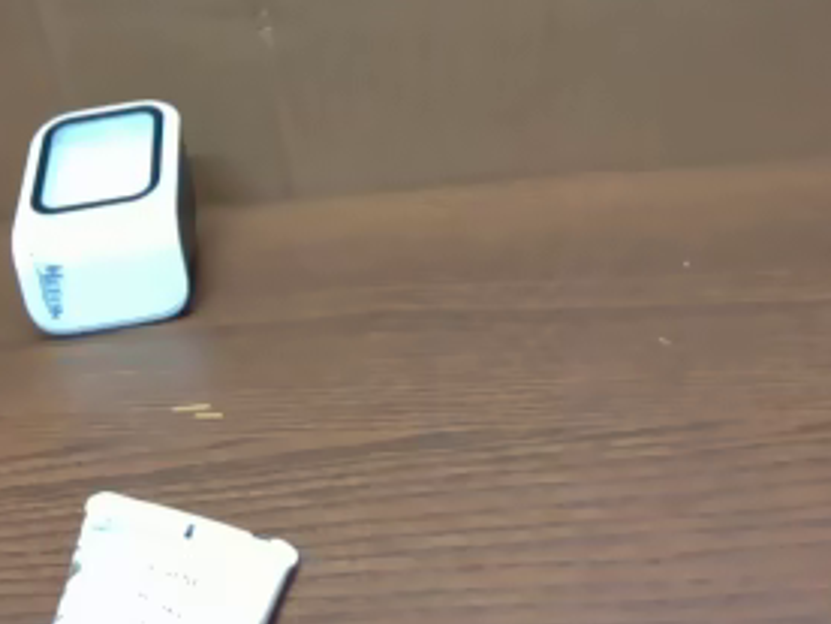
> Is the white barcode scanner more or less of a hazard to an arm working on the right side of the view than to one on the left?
Less.
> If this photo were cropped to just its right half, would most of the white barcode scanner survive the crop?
No.
